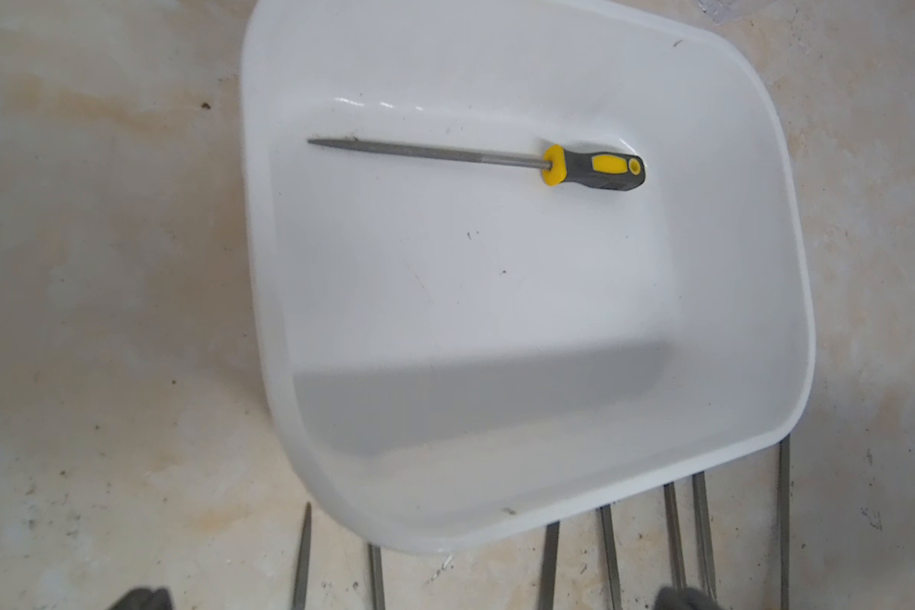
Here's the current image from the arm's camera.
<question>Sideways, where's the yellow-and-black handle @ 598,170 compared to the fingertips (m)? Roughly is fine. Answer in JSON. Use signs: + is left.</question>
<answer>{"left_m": -0.10}</answer>
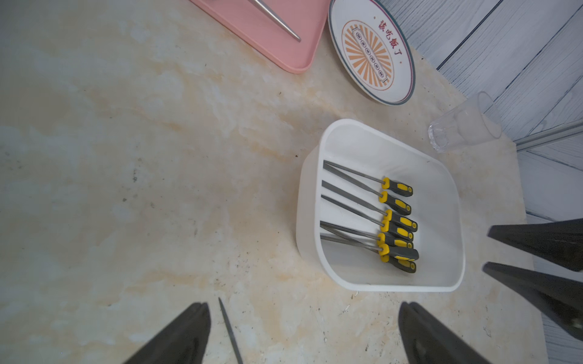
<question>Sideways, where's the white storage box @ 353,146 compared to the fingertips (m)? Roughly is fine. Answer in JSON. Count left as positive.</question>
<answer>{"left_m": -0.07}</answer>
